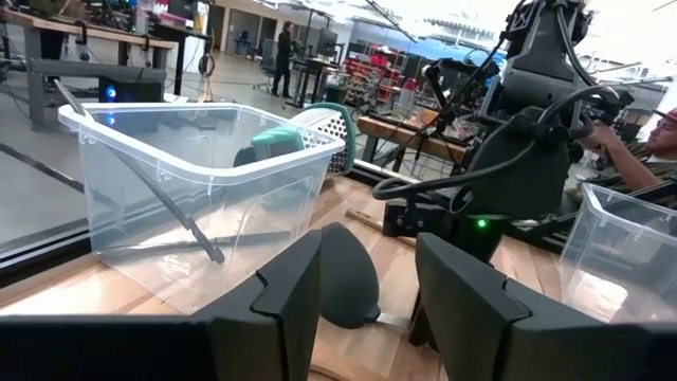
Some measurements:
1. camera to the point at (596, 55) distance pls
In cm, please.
It's about 380.2 centimetres away.
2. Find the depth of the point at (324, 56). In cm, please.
Close to 447.6 centimetres.
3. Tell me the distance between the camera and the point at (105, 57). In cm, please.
Its depth is about 276.2 centimetres.
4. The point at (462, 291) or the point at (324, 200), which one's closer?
The nearer one is the point at (462, 291).
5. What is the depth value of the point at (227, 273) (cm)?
Its depth is about 34.5 centimetres.
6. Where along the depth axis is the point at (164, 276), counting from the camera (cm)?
Estimated at 31.6 centimetres.
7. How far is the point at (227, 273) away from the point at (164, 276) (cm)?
5.8 centimetres or so.
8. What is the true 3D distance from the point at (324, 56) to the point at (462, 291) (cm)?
Best guess: 477.0 centimetres.
